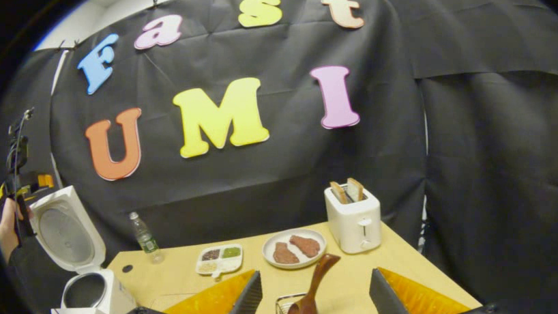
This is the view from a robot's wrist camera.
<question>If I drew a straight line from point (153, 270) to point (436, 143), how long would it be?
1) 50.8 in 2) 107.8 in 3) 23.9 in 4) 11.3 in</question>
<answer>1</answer>
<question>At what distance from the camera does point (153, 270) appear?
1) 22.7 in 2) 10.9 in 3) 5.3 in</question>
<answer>1</answer>
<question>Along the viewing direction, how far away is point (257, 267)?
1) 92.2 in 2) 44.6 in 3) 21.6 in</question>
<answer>3</answer>
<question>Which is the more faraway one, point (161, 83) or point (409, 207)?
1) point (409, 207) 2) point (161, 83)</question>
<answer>1</answer>
